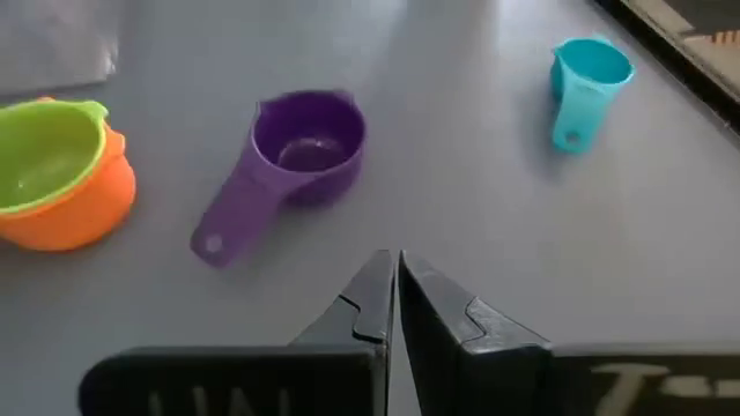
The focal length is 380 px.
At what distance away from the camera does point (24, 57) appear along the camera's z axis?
340mm

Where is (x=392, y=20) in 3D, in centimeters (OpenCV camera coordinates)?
(2.4, -20.1, 39.8)

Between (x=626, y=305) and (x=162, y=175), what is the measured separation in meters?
0.328

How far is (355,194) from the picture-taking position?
0.273 m

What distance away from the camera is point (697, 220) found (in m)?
0.267

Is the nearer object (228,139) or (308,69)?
(228,139)

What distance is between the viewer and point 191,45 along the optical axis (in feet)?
1.204

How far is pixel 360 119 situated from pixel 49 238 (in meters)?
0.201

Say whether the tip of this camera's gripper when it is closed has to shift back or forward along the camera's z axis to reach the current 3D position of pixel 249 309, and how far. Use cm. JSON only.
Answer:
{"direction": "forward", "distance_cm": 11.7}

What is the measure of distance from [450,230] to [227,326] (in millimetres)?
154

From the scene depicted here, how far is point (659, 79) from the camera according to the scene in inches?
13.95

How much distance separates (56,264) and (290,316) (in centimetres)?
15.8

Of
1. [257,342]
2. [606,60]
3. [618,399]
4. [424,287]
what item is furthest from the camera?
[606,60]

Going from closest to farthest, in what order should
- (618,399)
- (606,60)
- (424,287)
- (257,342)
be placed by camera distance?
1. (618,399)
2. (424,287)
3. (257,342)
4. (606,60)

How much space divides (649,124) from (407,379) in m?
0.299

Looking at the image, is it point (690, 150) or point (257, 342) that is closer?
point (257, 342)

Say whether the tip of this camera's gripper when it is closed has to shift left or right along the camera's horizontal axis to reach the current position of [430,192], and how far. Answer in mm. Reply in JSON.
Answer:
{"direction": "right", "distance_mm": 34}

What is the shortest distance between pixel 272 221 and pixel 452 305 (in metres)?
0.205

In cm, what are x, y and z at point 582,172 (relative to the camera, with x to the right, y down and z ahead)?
(16.4, -2.8, 28.9)

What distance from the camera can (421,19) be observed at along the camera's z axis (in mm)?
401

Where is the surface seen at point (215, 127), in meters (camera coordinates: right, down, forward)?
(-0.126, -0.066, 0.306)

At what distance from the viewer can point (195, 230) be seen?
0.239m

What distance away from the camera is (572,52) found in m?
0.343

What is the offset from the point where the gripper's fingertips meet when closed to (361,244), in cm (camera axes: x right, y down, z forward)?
(-1.6, 0.5, 14.2)

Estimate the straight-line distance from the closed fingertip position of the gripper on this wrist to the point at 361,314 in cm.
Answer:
4.3

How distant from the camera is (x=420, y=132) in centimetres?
30.8

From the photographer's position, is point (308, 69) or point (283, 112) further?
point (308, 69)
